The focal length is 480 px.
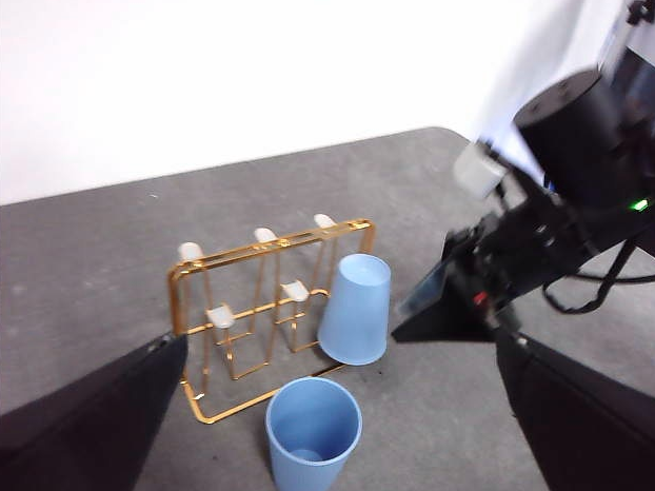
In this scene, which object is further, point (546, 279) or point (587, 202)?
point (546, 279)

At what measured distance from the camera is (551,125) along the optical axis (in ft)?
1.03

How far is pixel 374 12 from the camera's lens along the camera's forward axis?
888mm

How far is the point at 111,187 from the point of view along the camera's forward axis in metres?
0.81

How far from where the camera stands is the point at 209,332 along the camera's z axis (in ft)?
1.98

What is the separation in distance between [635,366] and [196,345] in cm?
58.9

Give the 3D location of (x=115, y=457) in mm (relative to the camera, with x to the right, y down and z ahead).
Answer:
(-44, 44, 100)

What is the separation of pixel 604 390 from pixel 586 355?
2.133 feet

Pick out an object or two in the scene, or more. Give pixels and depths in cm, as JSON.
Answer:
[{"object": "rack", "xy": [269, 244], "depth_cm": 49.0}]

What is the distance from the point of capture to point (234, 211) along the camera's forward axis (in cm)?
80.1

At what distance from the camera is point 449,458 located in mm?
513

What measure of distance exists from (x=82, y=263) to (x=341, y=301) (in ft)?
1.26

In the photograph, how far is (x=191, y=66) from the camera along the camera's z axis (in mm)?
768

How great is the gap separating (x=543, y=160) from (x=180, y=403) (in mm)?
432

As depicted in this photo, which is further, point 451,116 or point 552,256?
point 451,116

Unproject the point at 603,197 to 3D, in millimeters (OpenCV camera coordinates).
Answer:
(190, -33, 326)

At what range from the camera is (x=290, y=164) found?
37.04 inches

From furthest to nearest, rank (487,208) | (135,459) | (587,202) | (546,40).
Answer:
(546,40), (487,208), (587,202), (135,459)
